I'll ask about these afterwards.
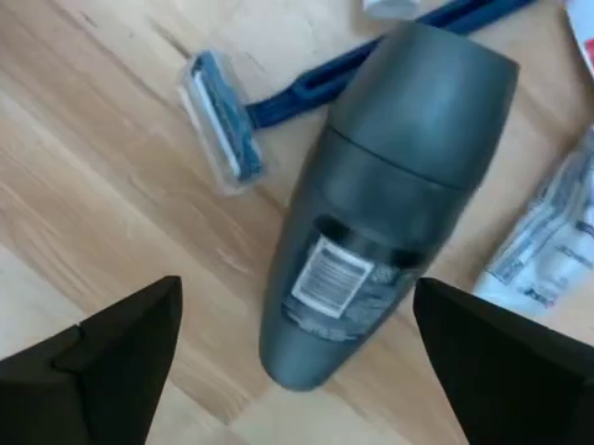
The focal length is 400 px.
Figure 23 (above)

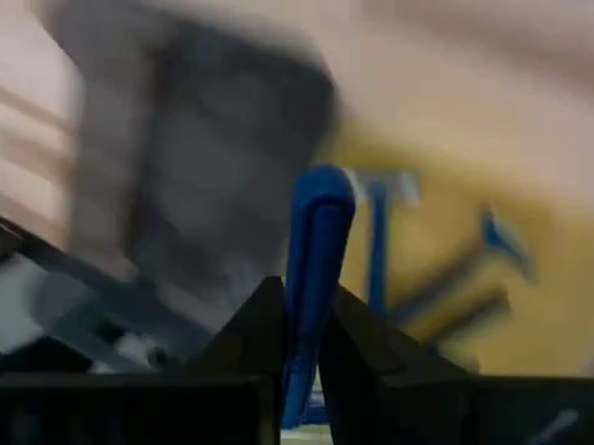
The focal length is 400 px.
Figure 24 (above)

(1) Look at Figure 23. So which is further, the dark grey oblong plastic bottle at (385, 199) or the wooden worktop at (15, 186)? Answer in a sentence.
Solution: It's the wooden worktop.
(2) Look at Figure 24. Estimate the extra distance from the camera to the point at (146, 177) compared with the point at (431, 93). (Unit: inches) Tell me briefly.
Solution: Roughly 2 inches.
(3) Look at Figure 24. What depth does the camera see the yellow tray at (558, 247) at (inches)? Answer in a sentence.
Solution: That's 9 inches.
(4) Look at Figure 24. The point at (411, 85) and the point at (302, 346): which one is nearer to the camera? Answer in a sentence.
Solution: The point at (302, 346) is closer.
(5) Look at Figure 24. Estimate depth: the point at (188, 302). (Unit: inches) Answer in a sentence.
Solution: It's roughly 12 inches from the lens.
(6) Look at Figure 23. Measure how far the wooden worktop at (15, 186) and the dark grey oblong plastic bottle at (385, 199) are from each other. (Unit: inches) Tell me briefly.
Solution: Just about 5 inches.
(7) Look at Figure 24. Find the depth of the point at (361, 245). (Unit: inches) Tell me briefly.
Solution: 10 inches.
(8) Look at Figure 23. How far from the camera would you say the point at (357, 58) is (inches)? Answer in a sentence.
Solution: The camera is 5 inches from the point at (357, 58).
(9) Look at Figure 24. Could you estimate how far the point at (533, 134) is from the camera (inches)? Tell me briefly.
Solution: Maybe 8 inches.
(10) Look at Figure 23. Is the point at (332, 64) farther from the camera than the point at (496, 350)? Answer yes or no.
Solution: yes
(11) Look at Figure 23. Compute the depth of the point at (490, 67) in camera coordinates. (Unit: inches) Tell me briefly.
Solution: Around 4 inches.
